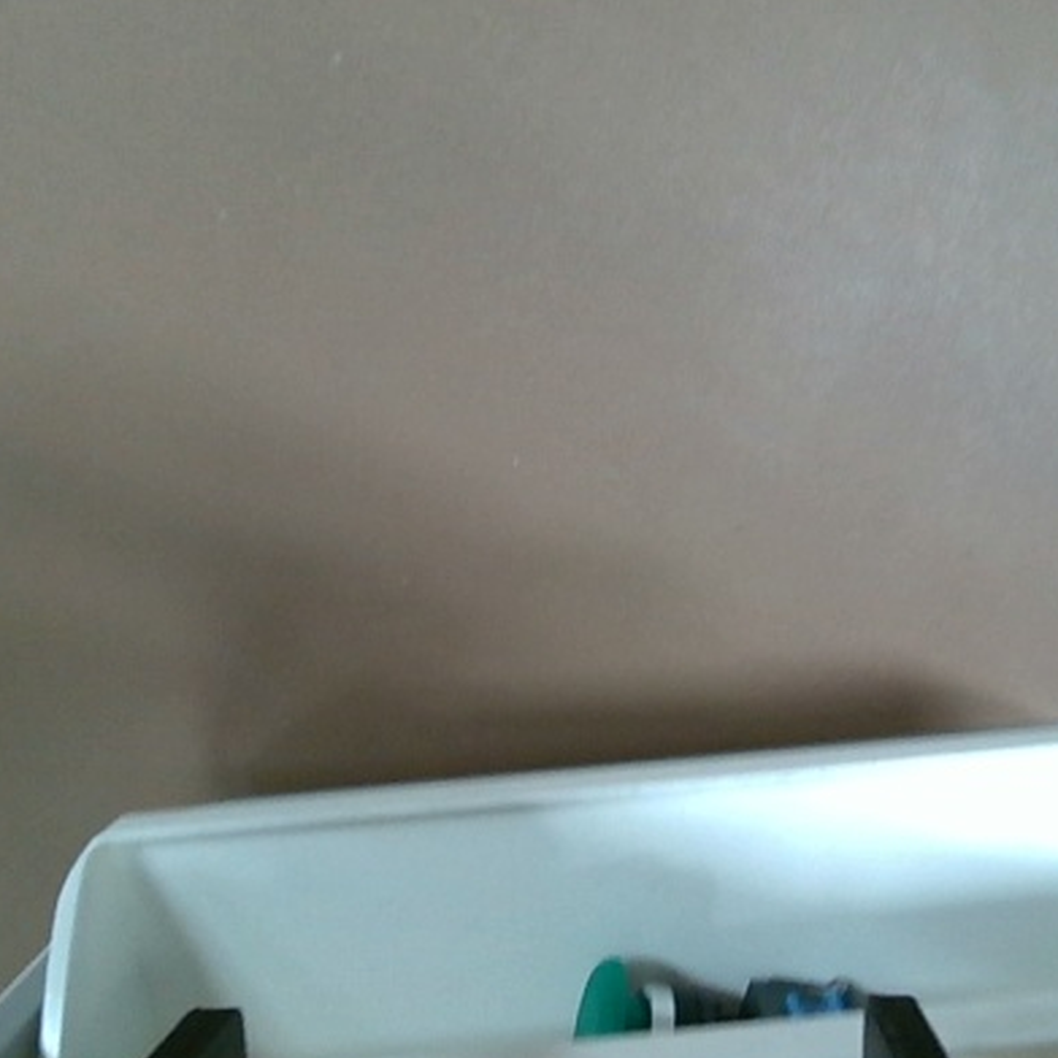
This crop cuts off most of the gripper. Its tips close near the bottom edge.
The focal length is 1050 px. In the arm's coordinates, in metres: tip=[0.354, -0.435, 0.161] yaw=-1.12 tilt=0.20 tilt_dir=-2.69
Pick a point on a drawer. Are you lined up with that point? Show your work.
Drawer: pixel (648, 905)
Spot straight below the gripper: (581, 812)
Offset right in the image ≈ 0.014 m
Offset up in the image ≈ -0.024 m
Image right, in the arm's axes = (cos(yaw), sin(yaw)) = (cos(-1.12), sin(-1.12)) = (0.436, -0.900)
Image up, in the arm's axes = (-sin(yaw), cos(yaw)) = (0.900, 0.436)
Move = offset right × image right + offset up × image up = 0.014 × (0.436, -0.900) + (-0.024) × (0.900, 0.436) = (-0.015, -0.023) m
Target = tip + move = (0.354, -0.435) + (-0.015, -0.023) = (0.339, -0.458) m
Distance to move = √((-0.015)² + (-0.023)²) = 0.027 m
Lined up (within 0.02 m)? 0.027 ≥ 0.02, so no
